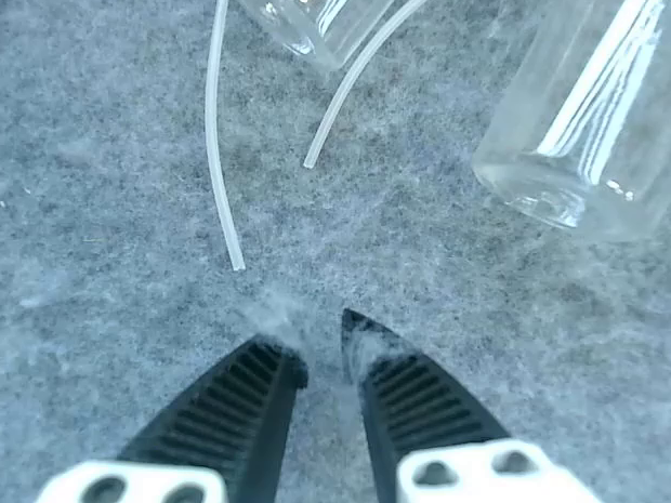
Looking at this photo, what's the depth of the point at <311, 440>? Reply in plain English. About 5.4 inches.
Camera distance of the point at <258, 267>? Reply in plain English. It's 5.5 inches away.
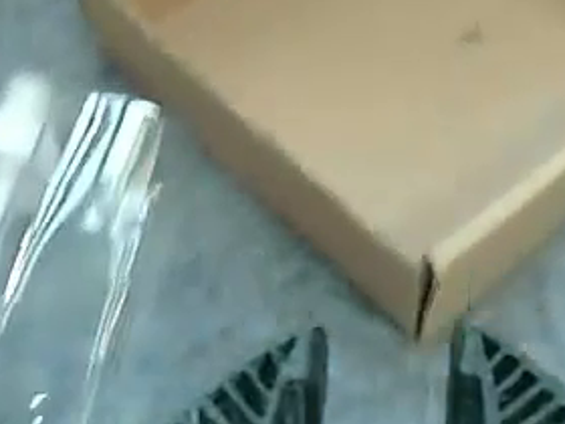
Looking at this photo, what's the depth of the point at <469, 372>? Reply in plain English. About 4.5 inches.
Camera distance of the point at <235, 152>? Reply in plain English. It's 10.2 inches away.
